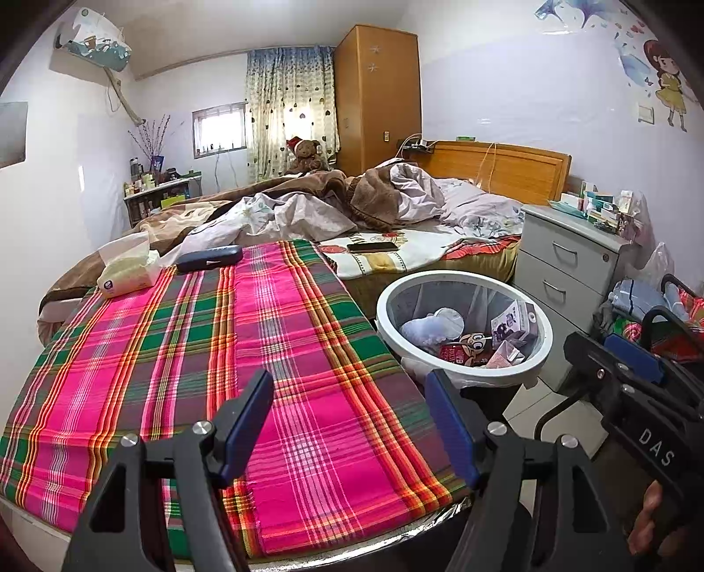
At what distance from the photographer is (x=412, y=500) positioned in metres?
0.139

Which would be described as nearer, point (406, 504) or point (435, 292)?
point (406, 504)

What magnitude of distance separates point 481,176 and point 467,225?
1.932 ft

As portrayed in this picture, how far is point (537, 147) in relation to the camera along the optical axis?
95.3 cm

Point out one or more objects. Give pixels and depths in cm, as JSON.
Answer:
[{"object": "pink-and-green plaid cloth", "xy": [247, 352], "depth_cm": 27.4}]

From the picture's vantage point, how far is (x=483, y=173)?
1.262 meters

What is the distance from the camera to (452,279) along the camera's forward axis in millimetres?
416

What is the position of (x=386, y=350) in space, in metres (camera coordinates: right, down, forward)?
(0.040, 0.048, 0.278)

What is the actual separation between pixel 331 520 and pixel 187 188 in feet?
8.340

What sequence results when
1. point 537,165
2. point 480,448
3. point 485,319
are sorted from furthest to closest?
point 537,165
point 485,319
point 480,448

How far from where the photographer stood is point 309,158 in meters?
2.357

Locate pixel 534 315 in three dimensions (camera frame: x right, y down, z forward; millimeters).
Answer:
(254, 16, 306)

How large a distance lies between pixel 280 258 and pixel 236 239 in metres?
0.319

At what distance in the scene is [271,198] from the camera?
35.03 inches

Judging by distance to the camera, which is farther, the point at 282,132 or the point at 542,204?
the point at 282,132

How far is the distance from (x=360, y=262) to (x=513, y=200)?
0.767m

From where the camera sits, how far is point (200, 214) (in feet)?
4.044

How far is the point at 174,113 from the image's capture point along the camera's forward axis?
5.788 feet
